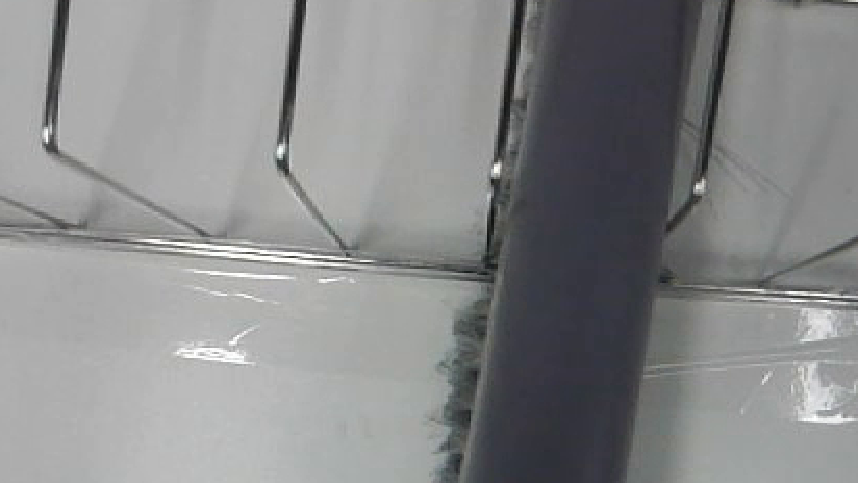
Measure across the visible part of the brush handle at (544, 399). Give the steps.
Physical span ≈ 2.9 cm
Endpoints: (479, 390), (634, 413)
Span in pixels = √((634 − 479)² + (413 − 390)²) = 157 px
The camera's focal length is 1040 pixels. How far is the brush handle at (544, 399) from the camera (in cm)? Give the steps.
Distance = focal length × physical span ÷ span in pixels = 1040 × 2.9 ÷ 157 = 19.2 cm
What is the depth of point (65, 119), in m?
0.287
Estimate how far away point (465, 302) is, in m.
0.288
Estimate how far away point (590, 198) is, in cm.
19.2
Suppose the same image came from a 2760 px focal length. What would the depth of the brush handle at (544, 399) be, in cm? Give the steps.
Distance = focal length × physical span ÷ span in pixels = 2760 × 2.9 ÷ 157 = 51.0 cm
